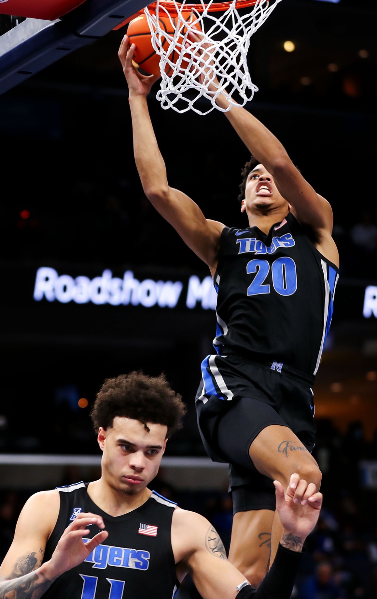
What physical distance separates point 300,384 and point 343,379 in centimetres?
3359

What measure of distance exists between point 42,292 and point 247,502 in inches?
623

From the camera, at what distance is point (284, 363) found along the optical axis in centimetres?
738

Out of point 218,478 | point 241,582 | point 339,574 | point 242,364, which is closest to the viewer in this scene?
point 241,582

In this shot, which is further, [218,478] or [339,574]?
[218,478]

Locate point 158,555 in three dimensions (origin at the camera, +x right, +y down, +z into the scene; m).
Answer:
(-0.12, 0.99, 6.17)

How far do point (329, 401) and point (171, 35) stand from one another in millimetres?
37396

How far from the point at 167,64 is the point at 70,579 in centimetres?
307

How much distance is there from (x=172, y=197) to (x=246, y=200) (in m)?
0.67

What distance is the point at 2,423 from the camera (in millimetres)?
30477

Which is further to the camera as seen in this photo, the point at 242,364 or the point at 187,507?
the point at 187,507

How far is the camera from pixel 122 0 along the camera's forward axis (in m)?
6.40

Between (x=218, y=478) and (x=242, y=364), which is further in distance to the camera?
(x=218, y=478)

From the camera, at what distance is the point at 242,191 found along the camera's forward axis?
9092 mm

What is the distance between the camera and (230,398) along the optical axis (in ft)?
23.7

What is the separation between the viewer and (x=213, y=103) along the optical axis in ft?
24.7

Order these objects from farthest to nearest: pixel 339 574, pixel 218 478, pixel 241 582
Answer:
pixel 218 478 → pixel 339 574 → pixel 241 582

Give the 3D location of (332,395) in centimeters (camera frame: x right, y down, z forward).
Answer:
(394, 260, 4366)

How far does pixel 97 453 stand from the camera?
26.3 meters

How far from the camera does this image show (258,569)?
7257mm

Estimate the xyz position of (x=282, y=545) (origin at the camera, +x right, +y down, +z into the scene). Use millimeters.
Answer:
(325, 852, 5549)

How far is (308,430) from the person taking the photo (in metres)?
7.39

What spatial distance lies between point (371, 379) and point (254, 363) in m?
33.2
